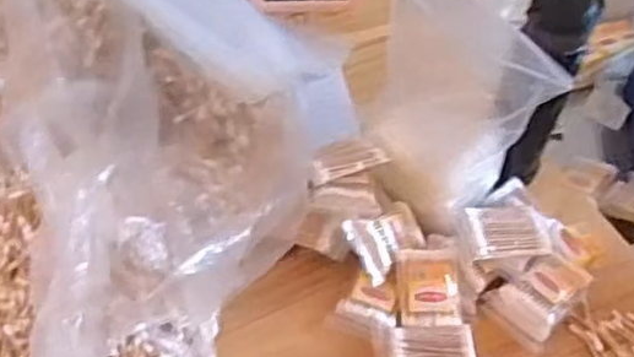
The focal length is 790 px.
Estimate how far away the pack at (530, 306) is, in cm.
72.7
